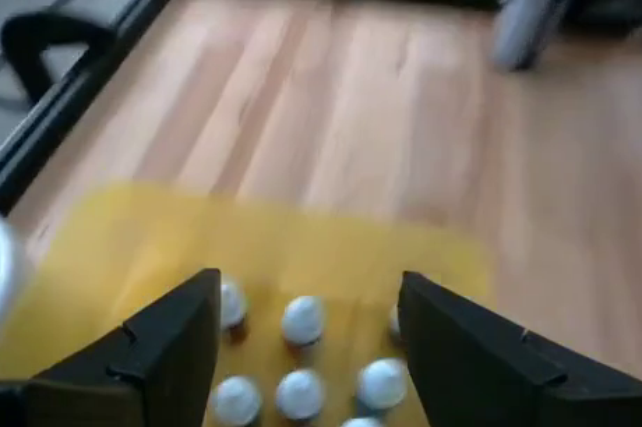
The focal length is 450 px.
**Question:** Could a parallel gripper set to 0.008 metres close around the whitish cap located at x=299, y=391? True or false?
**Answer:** false

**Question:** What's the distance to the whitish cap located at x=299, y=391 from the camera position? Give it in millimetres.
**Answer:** 183

